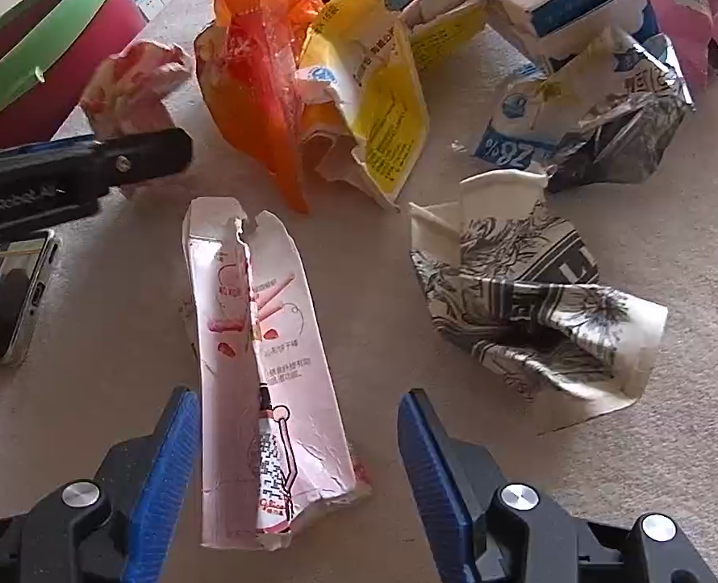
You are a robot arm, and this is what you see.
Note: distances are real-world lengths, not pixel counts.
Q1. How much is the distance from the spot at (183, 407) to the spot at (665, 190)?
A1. 17.7 cm

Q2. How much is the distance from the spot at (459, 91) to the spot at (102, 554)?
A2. 21.0 cm

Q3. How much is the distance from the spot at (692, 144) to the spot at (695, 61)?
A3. 3.5 cm

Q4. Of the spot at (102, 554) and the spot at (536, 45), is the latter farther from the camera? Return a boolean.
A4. true

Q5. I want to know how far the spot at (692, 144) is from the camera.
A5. 16.4 cm

